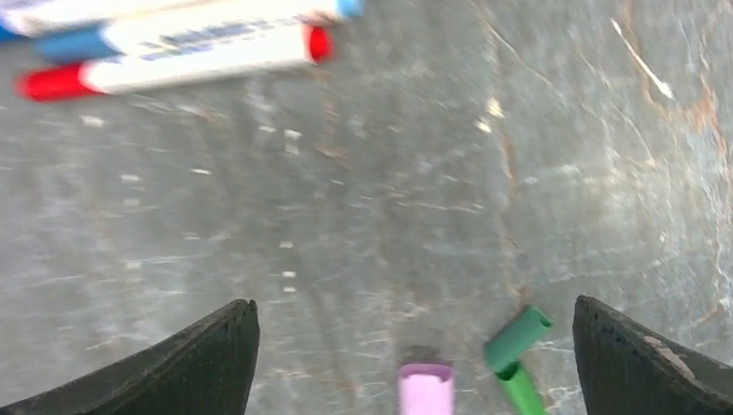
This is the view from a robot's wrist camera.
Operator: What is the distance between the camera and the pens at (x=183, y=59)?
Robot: 20.4 cm
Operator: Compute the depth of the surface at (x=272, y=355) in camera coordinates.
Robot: 25.1 cm
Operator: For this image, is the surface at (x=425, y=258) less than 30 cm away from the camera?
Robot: Yes
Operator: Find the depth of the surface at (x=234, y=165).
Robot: 22.6 cm
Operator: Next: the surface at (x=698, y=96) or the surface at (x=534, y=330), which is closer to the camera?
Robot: The surface at (x=698, y=96)
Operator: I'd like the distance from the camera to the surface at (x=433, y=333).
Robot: 23.1 cm
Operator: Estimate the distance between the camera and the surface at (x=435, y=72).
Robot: 19.8 cm
